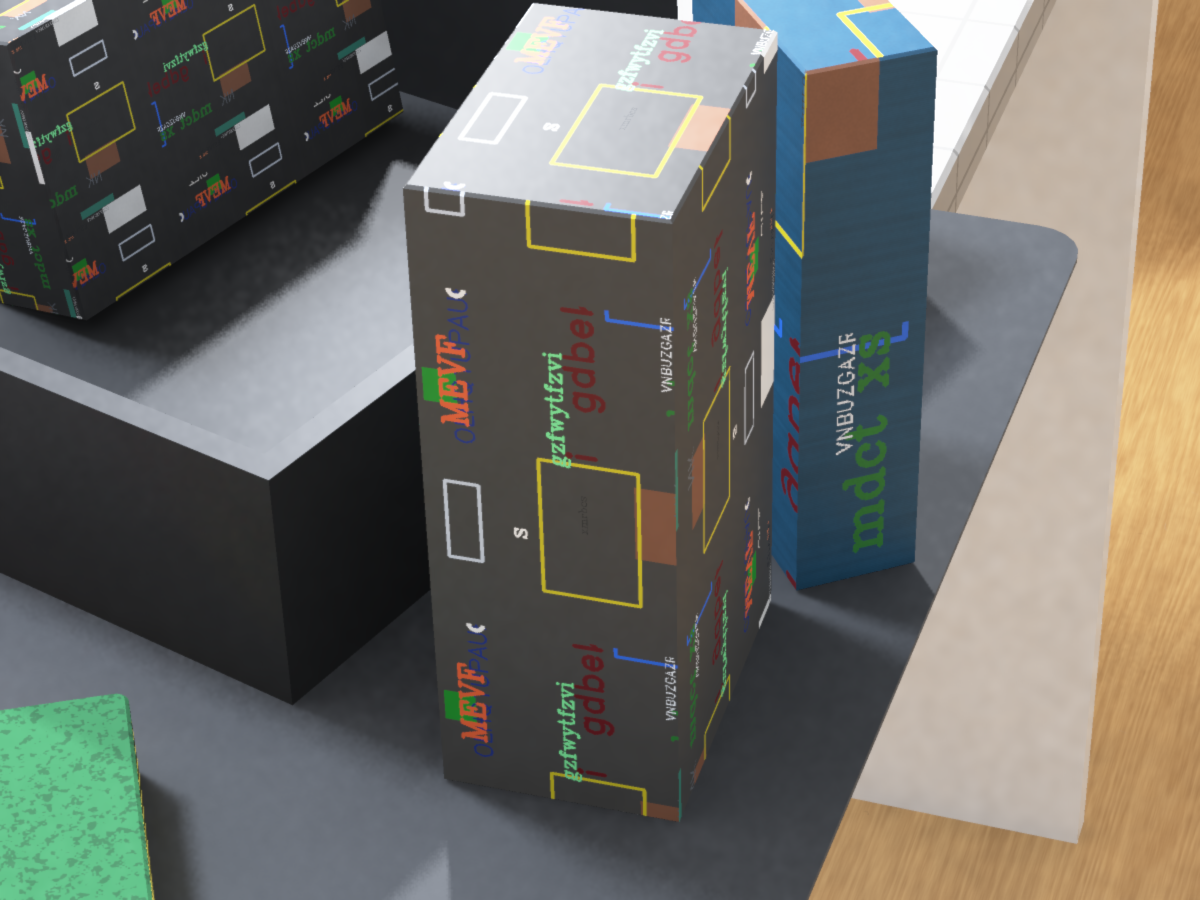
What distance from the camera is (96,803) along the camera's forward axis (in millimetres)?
743

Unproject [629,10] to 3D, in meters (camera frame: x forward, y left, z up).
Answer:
(1.014, -0.010, 0.149)

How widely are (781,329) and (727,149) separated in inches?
4.41

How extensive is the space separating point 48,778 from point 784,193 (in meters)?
0.242

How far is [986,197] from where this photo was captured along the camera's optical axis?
4.971ft

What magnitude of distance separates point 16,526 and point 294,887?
0.515 ft

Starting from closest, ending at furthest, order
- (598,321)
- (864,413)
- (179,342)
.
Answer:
(598,321), (864,413), (179,342)

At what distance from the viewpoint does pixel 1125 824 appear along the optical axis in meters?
1.745

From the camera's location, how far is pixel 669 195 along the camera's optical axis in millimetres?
678

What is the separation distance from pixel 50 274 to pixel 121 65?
70mm

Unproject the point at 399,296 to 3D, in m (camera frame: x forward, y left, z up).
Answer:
(0.980, 0.066, 0.050)

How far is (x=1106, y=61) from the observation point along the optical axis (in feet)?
4.762

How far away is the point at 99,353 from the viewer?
3.137 ft

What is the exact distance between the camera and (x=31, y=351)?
958 millimetres

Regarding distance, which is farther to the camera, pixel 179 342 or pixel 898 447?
pixel 179 342

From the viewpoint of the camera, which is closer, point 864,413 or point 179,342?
point 864,413

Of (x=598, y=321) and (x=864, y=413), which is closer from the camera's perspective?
(x=598, y=321)

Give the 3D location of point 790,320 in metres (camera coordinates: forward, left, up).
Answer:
(0.805, -0.051, 0.035)

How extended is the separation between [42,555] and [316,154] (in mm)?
237

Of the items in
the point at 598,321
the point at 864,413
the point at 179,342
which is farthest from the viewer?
the point at 179,342

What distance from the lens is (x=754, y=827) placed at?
30.28 inches

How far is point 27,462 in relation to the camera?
83.1 centimetres

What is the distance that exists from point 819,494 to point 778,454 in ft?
0.055
